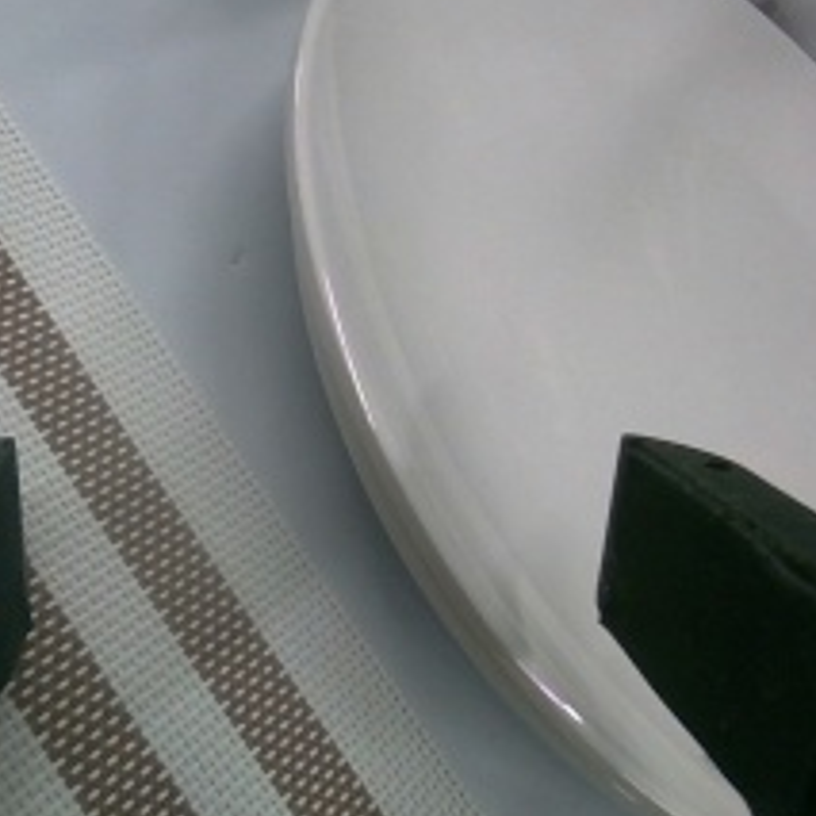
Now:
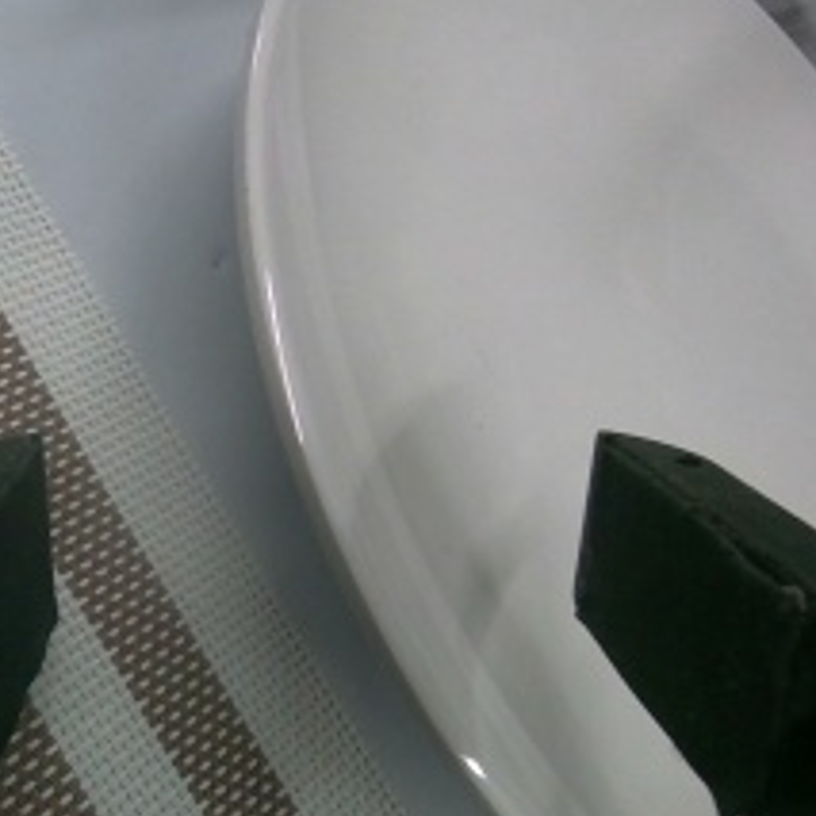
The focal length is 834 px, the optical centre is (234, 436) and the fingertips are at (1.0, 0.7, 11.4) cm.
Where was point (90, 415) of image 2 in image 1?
[129, 400]
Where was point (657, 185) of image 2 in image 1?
[662, 170]
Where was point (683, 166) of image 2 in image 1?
[686, 150]
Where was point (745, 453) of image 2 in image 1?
[767, 426]
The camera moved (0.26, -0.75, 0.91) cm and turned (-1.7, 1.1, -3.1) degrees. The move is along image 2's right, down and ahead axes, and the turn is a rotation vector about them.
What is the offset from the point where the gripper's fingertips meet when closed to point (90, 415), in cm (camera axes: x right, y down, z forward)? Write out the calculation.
Same point in image 1: (129, 400)
Lens distortion: small
With the camera's turn undone = (129, 400) rotated by (1.7, -1.1, 3.1) degrees = (115, 369)
Shift in y = 369 - 415 = -46 px
Pixels from centre = 369 - 436 = -67 px
Depth = (focal length * move down - pixels from centre * move ahead) / shift = (834 * (-0.75) - (-67) * 0.91) / (-46) = (-625.5 - (-60.97)) / (-46) = -564.53 / (-46) = 12.3 cm
Right of the camera = (x - centre x) * depth / focal length = (90 - 234) * 12.3 / 834 = -2.1 cm
Down from the camera = (y - centre y) * depth / focal length = (415 - 436) * 12.3 / 834 = -0.3 cm
Offset = (right, down, depth) - fingertips = (-2.1, -0.3, 12.3) - (1.0, 0.7, 11.4) = (-3.1, -1.0, 0.9) cm
Between the fingers? maybe
